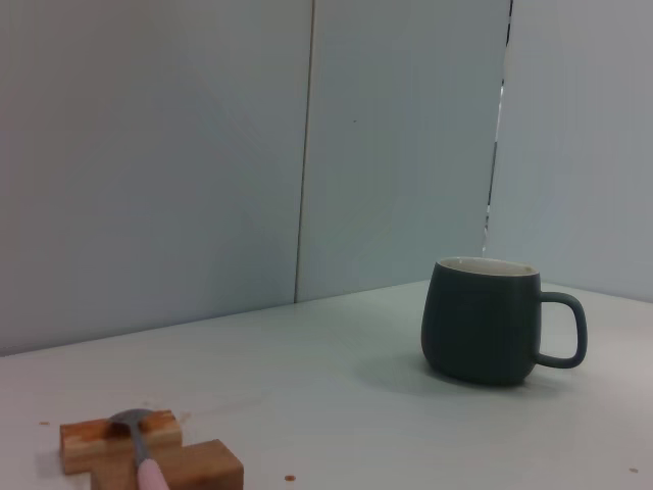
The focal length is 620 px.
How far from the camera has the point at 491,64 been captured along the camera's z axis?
0.87 metres

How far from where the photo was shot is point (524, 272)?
1.701 feet

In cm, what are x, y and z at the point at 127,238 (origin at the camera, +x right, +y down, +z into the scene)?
(-16.3, -0.8, 52.9)

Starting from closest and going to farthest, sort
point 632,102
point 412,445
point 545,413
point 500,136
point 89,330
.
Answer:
point 412,445 → point 545,413 → point 89,330 → point 632,102 → point 500,136

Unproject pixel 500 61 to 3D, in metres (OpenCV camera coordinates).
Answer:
(0.256, -0.264, 0.889)

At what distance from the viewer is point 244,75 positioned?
57.9cm

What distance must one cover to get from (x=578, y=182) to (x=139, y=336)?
625 mm

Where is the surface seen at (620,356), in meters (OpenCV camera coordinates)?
(0.274, 0.100, 0.572)

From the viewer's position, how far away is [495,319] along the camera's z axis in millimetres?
466

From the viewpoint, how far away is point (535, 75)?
34.78 inches

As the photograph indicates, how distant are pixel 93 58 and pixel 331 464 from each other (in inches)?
13.63

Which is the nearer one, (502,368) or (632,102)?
(502,368)

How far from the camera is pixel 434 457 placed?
35.9 cm

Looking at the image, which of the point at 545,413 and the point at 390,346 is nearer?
the point at 545,413

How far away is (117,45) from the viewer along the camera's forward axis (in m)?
0.49

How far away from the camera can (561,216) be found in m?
0.88

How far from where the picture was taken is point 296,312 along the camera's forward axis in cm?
65.7

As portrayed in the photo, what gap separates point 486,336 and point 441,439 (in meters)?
0.11

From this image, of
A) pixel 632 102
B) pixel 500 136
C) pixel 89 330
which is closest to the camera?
pixel 89 330

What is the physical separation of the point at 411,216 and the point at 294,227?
0.21 meters

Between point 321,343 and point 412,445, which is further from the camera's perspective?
point 321,343

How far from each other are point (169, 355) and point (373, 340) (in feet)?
0.61

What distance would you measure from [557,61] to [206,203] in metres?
0.56
